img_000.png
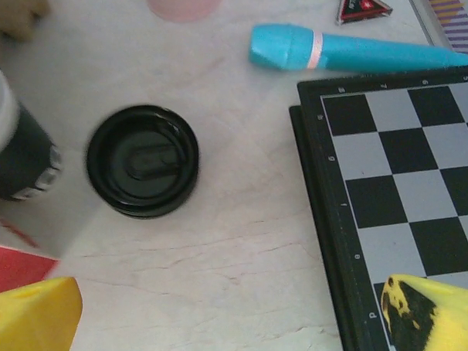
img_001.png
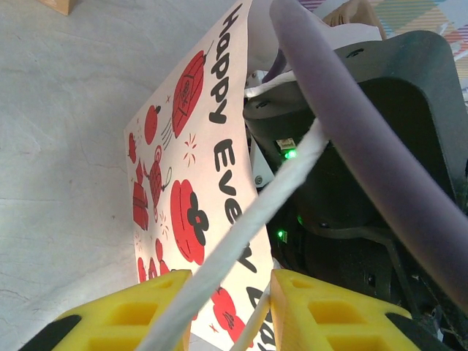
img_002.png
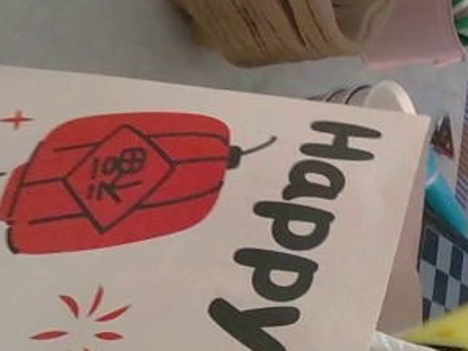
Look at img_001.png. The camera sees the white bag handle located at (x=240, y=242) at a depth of 0.06 metres.
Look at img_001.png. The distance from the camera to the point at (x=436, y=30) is 0.64 metres.
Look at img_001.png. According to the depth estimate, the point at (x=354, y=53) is 0.10 metres from the camera.
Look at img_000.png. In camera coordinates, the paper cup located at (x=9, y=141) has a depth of 0.20 metres.
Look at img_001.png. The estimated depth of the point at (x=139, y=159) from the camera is 0.28 metres.
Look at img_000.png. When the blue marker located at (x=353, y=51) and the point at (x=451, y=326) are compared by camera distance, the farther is the blue marker located at (x=353, y=51).
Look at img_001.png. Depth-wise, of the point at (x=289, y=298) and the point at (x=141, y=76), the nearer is the point at (x=289, y=298).
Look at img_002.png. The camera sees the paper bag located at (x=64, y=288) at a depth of 0.13 metres.
